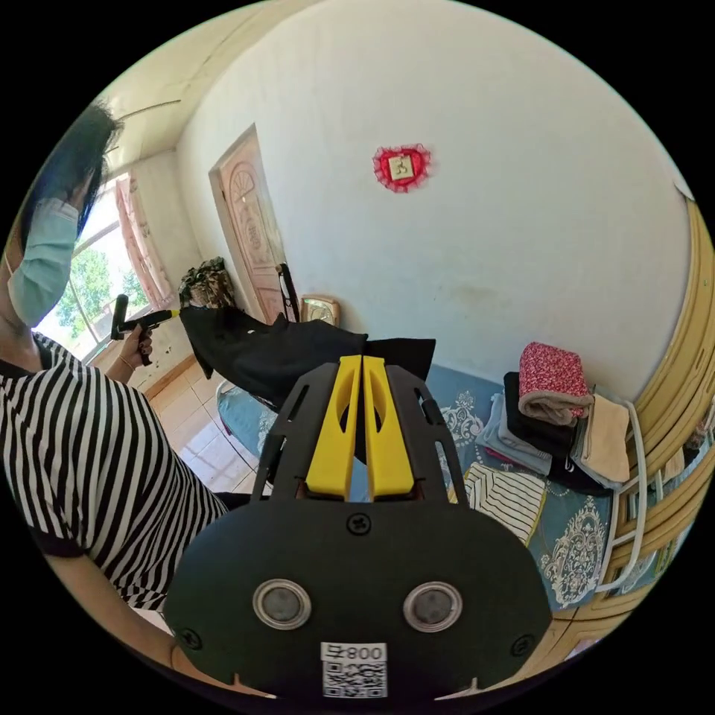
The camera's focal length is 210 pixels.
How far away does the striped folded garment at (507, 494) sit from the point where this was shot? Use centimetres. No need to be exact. About 55 centimetres
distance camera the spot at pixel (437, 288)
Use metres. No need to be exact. About 1.03 metres
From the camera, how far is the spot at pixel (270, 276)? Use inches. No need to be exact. About 76 inches
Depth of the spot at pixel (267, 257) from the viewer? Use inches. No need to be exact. About 69 inches
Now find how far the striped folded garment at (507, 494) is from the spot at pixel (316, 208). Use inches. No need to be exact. About 70 inches
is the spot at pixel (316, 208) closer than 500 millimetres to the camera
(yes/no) No
